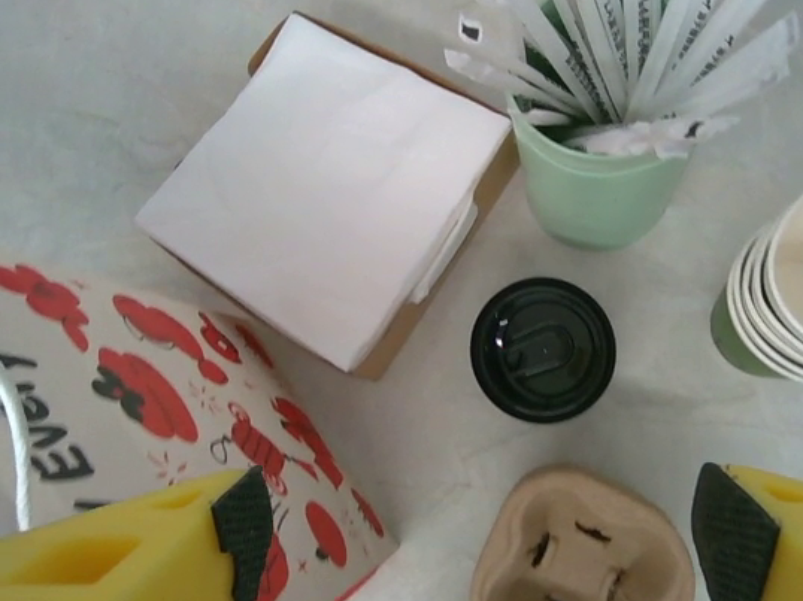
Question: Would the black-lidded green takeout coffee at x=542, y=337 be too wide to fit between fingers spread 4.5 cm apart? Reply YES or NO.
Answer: YES.

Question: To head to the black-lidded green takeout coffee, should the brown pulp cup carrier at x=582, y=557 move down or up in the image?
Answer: Up.

